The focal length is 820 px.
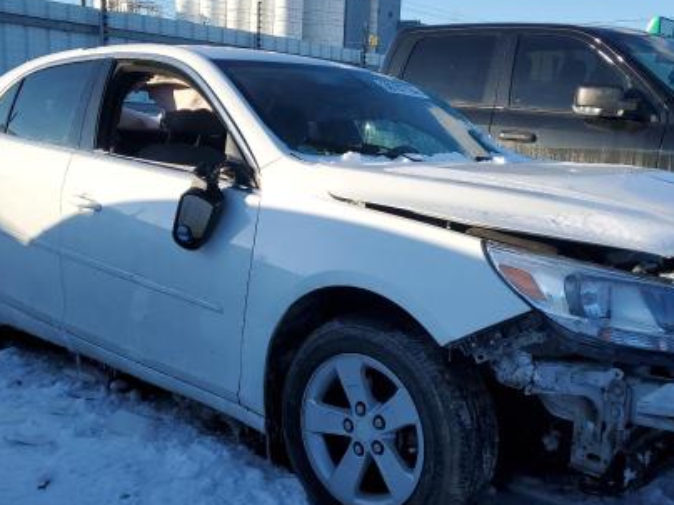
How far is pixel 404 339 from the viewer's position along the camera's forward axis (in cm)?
263

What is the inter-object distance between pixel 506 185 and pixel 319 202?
0.65 meters

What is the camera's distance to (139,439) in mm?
3443

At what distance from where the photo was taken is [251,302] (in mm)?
3023

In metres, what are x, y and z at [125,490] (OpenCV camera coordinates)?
(-0.77, 0.87, 2.98)

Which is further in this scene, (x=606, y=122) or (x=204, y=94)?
(x=606, y=122)

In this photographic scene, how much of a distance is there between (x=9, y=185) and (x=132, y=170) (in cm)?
98

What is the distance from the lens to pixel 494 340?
97.9 inches

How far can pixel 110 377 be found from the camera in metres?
4.23

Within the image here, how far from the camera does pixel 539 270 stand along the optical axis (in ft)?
8.02

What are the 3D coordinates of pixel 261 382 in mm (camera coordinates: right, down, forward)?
(-282, 484, 3040)

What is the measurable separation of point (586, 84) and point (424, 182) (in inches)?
138

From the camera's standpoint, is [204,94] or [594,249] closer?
[594,249]

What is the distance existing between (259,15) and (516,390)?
12880 millimetres

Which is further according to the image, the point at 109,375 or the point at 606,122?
the point at 606,122

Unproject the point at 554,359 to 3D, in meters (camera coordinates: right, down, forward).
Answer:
(0.64, 0.32, 2.42)

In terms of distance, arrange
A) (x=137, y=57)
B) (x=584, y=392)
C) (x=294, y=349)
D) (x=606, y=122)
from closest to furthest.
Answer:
1. (x=584, y=392)
2. (x=294, y=349)
3. (x=137, y=57)
4. (x=606, y=122)

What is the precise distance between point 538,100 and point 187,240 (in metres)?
3.74

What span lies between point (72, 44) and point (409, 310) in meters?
12.7

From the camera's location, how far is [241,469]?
321 cm

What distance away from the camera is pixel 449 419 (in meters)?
2.51

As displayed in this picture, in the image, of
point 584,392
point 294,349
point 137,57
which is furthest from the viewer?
point 137,57

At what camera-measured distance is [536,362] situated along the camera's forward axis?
2.43 meters
